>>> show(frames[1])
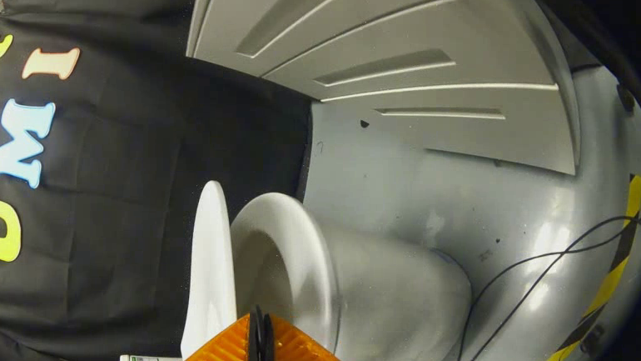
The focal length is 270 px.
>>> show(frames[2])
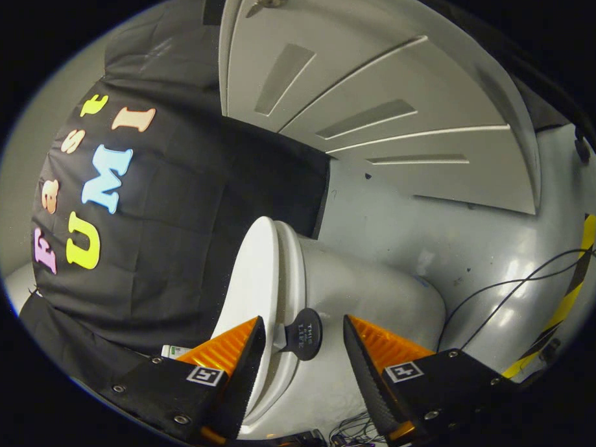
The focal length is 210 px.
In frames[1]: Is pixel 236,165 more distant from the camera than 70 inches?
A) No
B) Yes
A) No
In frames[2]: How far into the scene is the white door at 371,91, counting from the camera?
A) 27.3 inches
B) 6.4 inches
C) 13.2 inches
B) 6.4 inches
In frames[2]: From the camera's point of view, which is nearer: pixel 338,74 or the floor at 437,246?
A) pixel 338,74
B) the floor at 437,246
A) pixel 338,74
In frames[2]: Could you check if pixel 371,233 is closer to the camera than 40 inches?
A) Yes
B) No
A) Yes
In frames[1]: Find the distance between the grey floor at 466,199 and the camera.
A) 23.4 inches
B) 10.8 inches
A) 23.4 inches
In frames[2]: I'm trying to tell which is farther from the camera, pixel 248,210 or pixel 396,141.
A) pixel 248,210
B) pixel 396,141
A) pixel 248,210
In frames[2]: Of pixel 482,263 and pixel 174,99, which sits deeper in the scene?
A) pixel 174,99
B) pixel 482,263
A) pixel 174,99
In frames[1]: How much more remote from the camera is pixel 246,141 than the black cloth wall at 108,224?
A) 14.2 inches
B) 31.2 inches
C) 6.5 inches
A) 14.2 inches
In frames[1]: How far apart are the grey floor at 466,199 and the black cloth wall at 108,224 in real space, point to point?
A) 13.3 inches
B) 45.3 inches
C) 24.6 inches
B) 45.3 inches
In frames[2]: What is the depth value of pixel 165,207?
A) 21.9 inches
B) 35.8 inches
B) 35.8 inches
